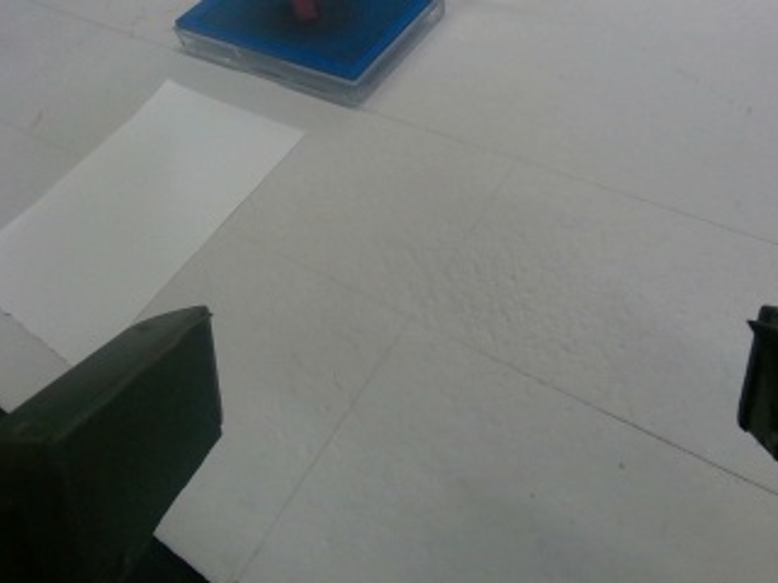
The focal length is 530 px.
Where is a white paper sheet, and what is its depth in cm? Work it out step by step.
Position in the image: (81, 261)
Endpoints: (16, 318), (251, 114)
Span in pixels = sqrt((251 - 16)^2 + (318 - 114)^2) = 311 px
Actual span: about 14.5 cm
Distance = focal length * actual span / span in pixels = 530 * 14.5 / 311 = 24.7 cm
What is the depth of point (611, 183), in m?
0.230
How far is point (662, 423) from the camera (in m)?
0.175
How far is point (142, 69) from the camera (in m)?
0.316
